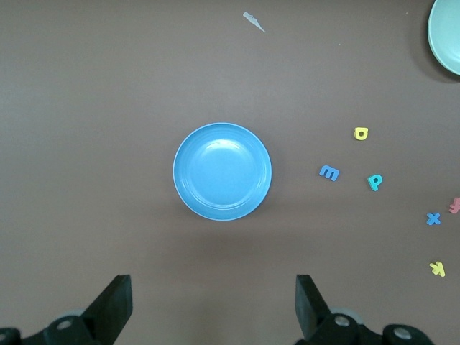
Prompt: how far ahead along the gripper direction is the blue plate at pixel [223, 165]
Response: 0.414 meters

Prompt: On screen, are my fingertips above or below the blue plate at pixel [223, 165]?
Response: below

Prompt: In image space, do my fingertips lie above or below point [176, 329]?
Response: above

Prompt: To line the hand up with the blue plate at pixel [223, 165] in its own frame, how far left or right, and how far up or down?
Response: left by 0.009 meters and up by 0.047 meters

